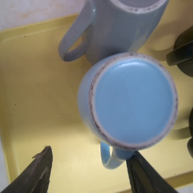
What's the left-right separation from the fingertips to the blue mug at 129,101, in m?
Estimate: 0.026 m to the right.
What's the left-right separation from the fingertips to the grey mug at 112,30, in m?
Estimate: 0.020 m to the right.
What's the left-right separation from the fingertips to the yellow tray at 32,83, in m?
Estimate: 0.085 m to the left.
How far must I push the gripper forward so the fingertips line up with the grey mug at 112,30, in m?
0.035 m forward.
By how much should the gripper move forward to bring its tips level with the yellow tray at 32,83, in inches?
The yellow tray at 32,83 is 3.6 in ahead.
